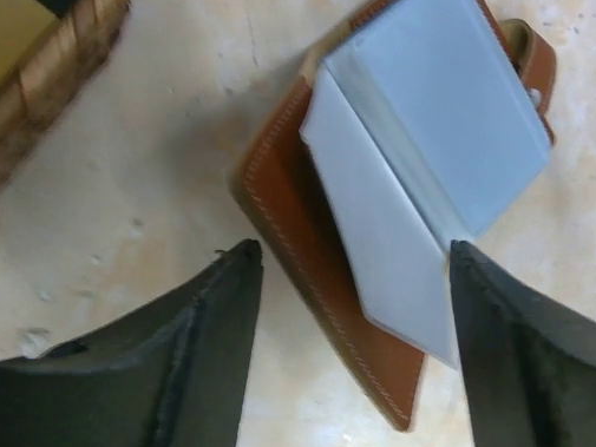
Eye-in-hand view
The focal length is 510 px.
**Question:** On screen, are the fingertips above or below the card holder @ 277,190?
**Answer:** Below.

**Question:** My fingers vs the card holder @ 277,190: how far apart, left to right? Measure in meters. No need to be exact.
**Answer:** 0.02 meters left.

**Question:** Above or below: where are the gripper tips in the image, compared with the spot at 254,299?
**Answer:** Above.

